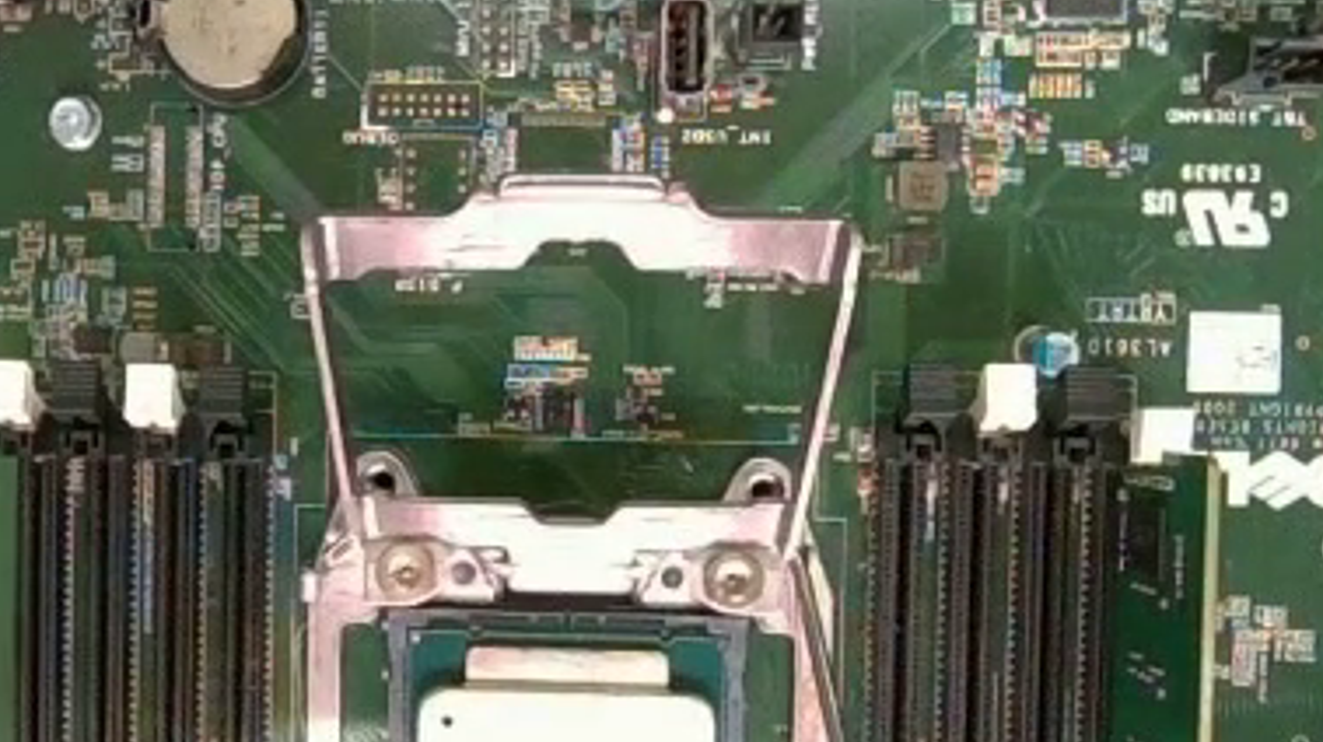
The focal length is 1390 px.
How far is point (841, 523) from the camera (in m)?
0.202
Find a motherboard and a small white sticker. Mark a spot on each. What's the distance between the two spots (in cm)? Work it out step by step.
Motherboard: pixel (677, 358), depth ≈ 20.3 cm
Small white sticker: pixel (1237, 348), depth ≈ 19.9 cm
Gap in the image plane ≈ 8.0 cm
Depth gap = 20.3 - 19.9 = 0.4 cm
Distance = sqrt(gap in the image plane^2 + depth gap^2) = sqrt(8.0^2 + 0.4^2) = 8.0 cm
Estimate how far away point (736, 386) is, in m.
0.203
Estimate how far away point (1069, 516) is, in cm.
19.7
